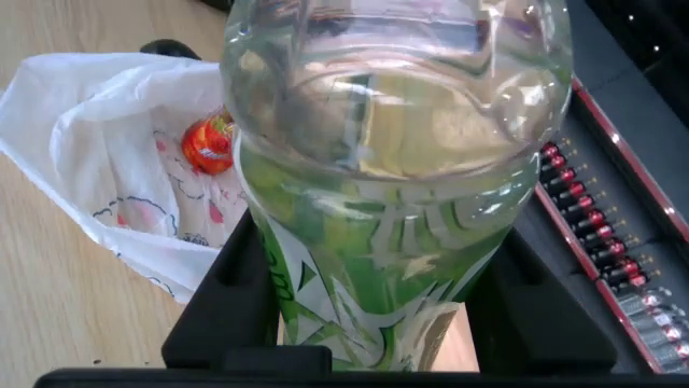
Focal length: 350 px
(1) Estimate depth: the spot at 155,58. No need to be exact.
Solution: approximately 0.35m
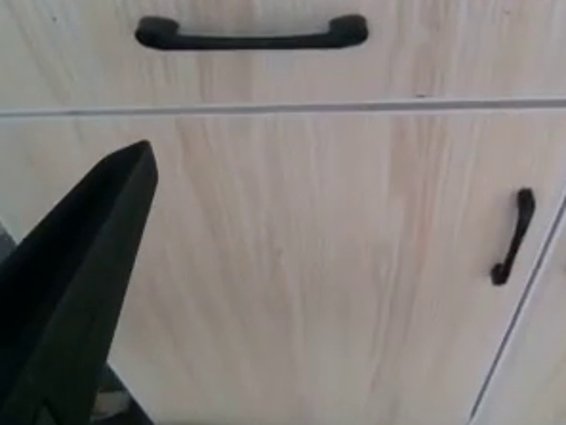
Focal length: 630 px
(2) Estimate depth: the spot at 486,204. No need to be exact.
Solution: approximately 0.52m
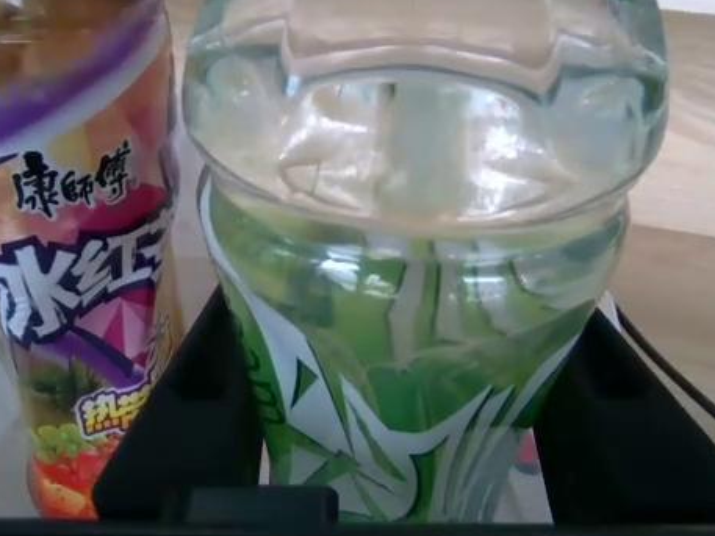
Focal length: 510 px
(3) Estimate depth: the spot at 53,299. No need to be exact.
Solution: approximately 0.11m
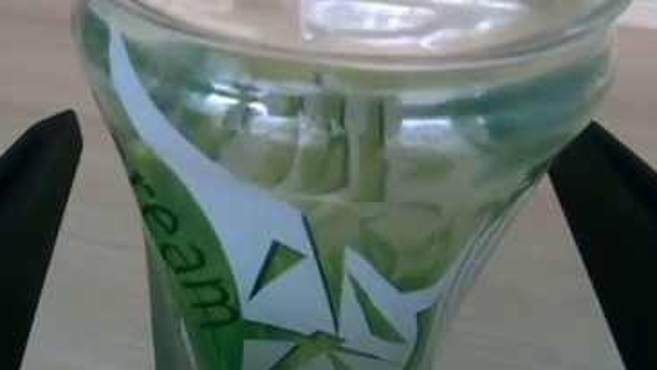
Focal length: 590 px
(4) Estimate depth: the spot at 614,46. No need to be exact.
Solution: approximately 0.42m
